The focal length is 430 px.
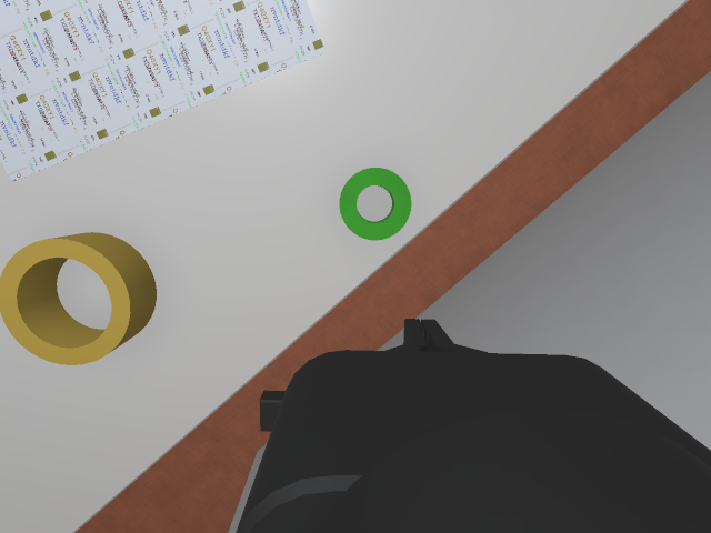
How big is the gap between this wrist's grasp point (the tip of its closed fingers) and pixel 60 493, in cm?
46.3

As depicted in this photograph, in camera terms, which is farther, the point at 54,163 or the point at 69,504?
the point at 69,504

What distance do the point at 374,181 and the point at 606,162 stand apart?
3.683 ft

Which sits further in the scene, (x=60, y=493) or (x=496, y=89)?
(x=60, y=493)

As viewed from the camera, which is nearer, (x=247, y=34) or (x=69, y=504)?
(x=247, y=34)

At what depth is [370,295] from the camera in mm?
1312

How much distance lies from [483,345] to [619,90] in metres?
0.871

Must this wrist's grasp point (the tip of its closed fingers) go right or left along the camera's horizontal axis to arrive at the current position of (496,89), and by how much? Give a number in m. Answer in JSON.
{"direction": "right", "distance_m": 0.095}

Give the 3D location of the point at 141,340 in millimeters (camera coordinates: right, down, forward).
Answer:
(-201, 70, 406)

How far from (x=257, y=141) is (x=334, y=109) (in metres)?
0.073

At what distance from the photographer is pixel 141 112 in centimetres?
36.9

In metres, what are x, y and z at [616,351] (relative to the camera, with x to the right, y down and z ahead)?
(0.374, 0.122, 0.619)

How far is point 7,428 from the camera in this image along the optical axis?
421 millimetres

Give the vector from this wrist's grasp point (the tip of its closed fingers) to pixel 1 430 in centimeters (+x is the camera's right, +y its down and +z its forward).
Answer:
(-37.1, 13.1, 25.3)

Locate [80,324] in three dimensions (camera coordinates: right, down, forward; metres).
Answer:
(-0.256, 0.054, 0.401)

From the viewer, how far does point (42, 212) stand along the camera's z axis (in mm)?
384

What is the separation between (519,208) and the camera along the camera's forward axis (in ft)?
4.159

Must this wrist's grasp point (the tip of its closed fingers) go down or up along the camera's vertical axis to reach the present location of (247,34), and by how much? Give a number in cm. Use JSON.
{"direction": "up", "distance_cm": 22.2}

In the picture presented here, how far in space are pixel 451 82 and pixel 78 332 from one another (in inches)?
15.59

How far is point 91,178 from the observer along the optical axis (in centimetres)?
37.9

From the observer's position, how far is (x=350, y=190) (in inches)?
14.32

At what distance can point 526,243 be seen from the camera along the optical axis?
116.8 centimetres

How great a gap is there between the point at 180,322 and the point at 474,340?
27.44 inches

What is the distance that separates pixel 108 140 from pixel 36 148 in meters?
0.063

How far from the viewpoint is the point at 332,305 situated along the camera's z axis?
40.1 centimetres
